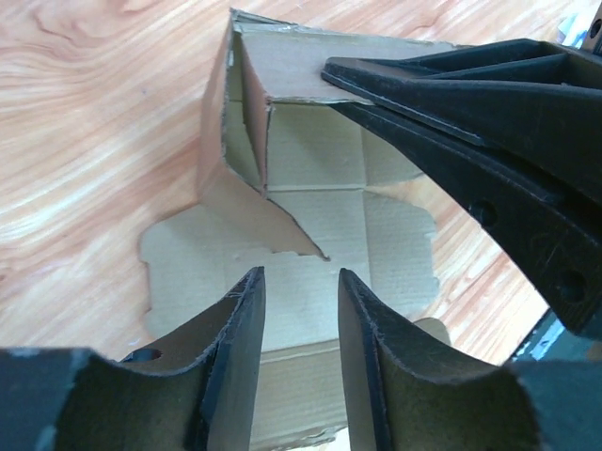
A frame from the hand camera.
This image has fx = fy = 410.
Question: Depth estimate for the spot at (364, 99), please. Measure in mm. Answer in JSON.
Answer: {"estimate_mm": 140}

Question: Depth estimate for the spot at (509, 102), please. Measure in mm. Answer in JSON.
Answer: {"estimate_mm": 105}

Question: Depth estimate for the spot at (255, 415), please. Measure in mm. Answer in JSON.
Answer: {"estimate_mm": 247}

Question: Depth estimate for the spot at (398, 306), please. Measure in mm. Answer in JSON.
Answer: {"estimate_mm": 288}

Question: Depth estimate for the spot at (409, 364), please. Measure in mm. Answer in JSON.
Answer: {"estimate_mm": 68}

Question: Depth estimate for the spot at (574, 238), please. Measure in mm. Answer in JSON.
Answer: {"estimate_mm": 93}

